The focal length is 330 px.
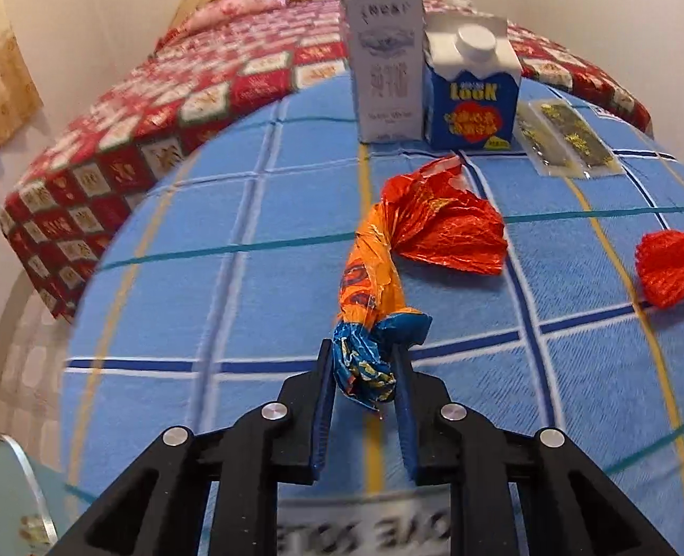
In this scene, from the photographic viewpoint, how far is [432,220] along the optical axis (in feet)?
0.510

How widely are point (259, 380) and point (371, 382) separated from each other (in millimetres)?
66

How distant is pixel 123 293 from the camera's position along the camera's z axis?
181 mm

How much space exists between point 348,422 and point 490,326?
0.261 feet

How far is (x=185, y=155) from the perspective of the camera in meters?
0.490

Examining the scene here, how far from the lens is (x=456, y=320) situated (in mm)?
149

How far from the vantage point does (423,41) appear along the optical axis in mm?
188

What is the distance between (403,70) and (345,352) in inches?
8.24

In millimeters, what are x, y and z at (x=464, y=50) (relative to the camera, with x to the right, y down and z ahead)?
(84, -161, 178)

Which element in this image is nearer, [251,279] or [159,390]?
[159,390]

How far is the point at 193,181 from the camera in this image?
0.245 m

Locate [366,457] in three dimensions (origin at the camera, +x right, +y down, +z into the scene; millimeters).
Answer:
(9, 73, 118)

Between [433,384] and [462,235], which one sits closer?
[433,384]

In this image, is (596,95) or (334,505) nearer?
(334,505)

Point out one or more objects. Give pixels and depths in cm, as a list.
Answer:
- wrapper (373,268): 12.9 cm

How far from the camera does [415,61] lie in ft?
0.652

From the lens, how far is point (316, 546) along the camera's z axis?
0.095 meters

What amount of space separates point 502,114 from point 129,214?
0.685m
